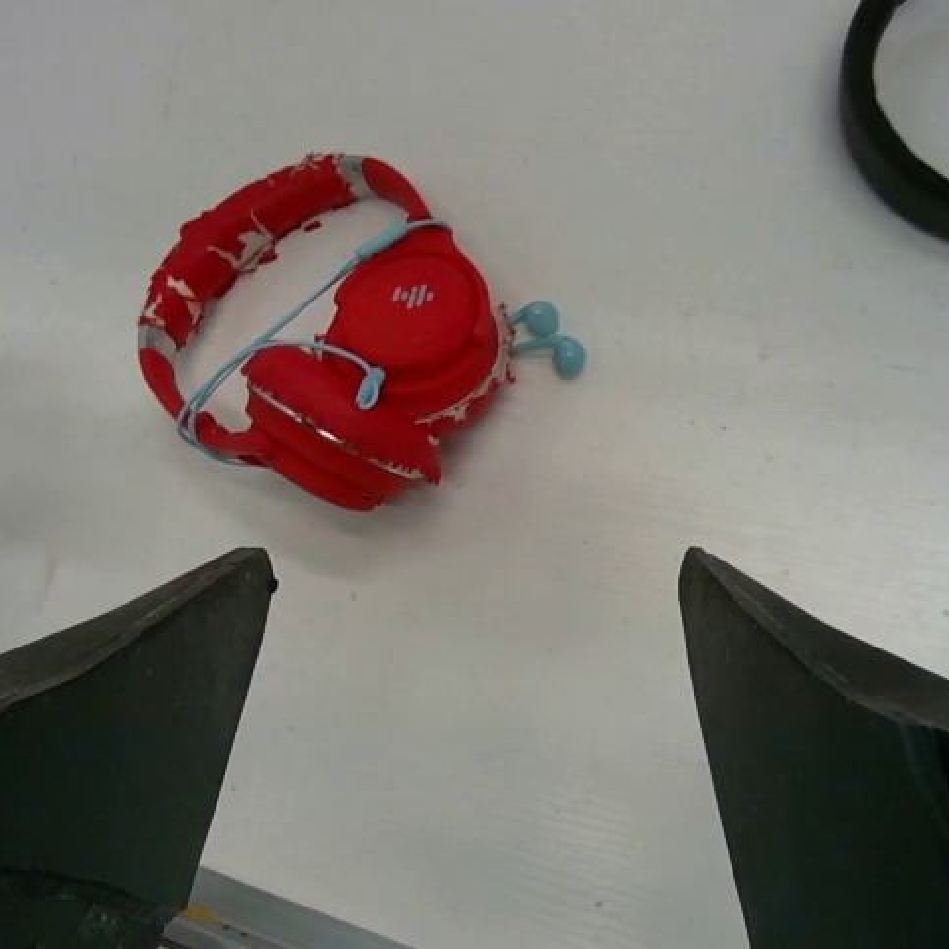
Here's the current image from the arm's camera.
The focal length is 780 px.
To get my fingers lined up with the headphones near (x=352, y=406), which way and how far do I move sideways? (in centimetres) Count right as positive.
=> -5.4
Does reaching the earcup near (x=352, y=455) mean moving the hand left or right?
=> left
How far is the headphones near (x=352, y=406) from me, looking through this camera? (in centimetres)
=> 30.3
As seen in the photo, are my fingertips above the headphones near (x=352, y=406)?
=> no
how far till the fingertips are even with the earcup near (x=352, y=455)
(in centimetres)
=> 12.1
